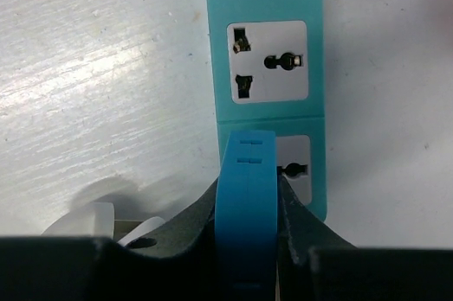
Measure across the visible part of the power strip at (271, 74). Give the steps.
True size: about 4.7 cm
Edge pixels: (213, 77), (323, 73)
Size in pixels = sqrt((323 - 213)^2 + (77 - 73)^2) = 110 px
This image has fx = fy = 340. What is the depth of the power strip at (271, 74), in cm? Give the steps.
Depth = focal length * true size / size in pixels = 340 * 4.7 / 110 = 14.5 cm
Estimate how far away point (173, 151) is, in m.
0.177
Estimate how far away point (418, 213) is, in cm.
21.1
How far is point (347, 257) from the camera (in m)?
0.034
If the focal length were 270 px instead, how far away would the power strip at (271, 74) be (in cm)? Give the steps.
Depth = focal length * true size / size in pixels = 270 * 4.7 / 110 = 11.5 cm
